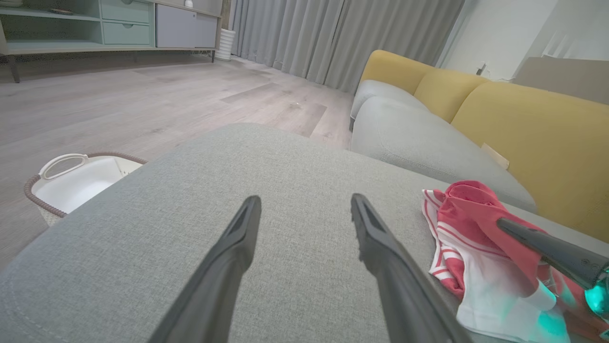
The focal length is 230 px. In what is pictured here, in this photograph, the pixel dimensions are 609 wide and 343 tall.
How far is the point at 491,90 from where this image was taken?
1281mm

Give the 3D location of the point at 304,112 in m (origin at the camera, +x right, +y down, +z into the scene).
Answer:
(0.001, -0.607, 2.046)

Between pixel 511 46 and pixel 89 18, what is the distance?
292.4 cm

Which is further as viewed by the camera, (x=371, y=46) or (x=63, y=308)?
(x=371, y=46)

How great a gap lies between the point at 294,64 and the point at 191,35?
1.761 meters

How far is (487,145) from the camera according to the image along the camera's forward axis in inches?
44.00

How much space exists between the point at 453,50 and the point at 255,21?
2785 mm

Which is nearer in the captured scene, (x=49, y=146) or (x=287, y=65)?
(x=49, y=146)

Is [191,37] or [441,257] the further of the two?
[191,37]

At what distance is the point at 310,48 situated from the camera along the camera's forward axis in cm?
351.0

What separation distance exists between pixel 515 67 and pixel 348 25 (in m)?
2.396

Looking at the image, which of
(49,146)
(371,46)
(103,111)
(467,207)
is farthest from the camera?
(371,46)

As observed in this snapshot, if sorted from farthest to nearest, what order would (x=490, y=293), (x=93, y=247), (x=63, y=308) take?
(x=490, y=293), (x=93, y=247), (x=63, y=308)

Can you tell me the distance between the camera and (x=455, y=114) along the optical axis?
1.610 metres

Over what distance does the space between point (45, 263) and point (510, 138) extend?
141.1cm

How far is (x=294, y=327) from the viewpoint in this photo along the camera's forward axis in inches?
7.21

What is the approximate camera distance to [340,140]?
1.697m

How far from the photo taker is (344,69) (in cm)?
356.1

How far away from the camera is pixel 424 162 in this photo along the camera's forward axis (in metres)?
0.708

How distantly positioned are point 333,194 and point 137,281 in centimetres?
23.9

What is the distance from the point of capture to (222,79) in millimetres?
2250

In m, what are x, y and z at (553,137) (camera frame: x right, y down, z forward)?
(0.892, -0.158, 0.786)

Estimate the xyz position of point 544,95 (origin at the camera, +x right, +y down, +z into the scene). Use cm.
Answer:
(101.6, -36.2, 92.8)
